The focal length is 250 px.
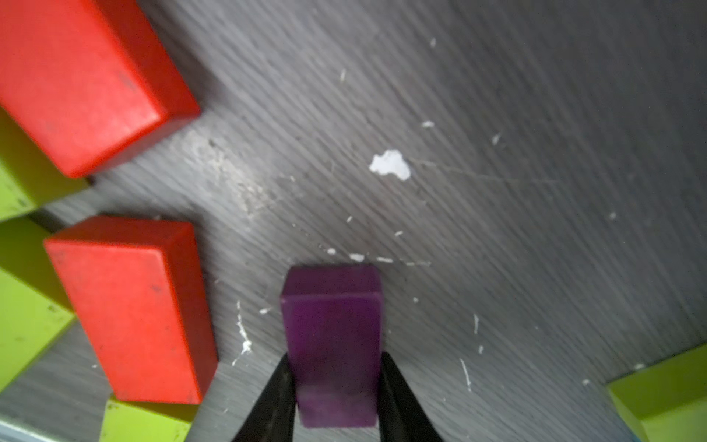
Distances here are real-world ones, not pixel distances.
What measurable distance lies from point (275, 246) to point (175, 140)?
0.036 metres

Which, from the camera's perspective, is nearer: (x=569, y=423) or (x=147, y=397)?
(x=147, y=397)

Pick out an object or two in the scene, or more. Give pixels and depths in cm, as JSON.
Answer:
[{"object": "purple block", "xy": [332, 306], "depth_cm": 6.9}]

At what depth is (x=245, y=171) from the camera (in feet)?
0.215

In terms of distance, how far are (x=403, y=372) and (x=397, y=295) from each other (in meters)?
0.036

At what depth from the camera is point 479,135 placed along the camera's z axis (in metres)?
0.061

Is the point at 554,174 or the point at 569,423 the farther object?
the point at 569,423

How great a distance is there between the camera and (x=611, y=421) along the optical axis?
10.9 cm

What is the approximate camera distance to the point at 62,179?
0.061 m

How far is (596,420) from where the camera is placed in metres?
0.109

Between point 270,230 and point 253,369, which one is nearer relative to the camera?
point 270,230

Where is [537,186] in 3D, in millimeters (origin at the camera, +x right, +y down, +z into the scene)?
(53, -9, 67)

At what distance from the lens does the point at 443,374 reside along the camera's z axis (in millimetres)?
98

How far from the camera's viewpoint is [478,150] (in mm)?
63

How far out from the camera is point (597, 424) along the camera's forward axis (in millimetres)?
110

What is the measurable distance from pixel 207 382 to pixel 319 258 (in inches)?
2.34

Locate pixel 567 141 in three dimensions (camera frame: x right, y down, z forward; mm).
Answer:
(57, -19, 62)

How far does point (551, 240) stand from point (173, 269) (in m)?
0.107
